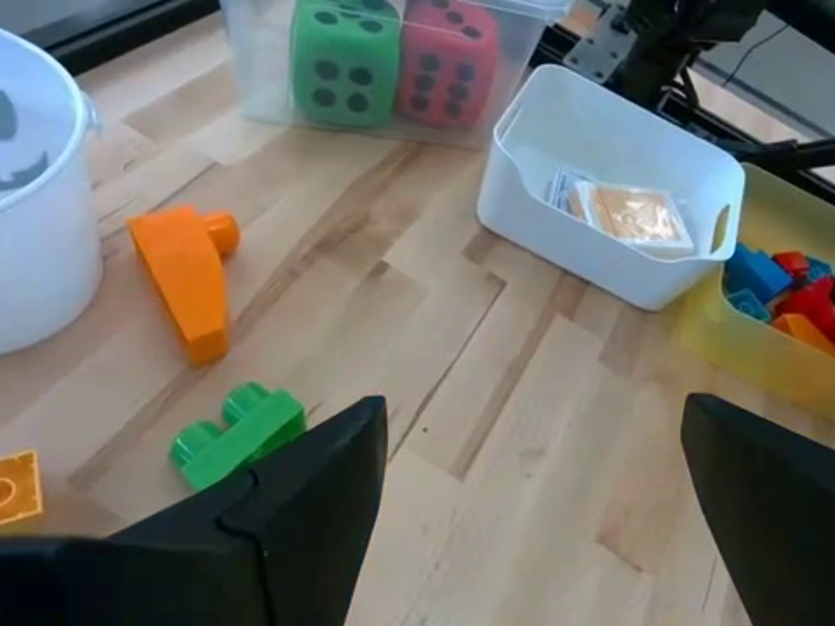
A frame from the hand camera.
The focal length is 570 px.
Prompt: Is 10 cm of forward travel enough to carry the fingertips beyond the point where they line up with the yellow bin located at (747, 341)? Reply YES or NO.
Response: NO

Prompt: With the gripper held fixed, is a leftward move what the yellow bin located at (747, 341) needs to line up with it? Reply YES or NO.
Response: YES

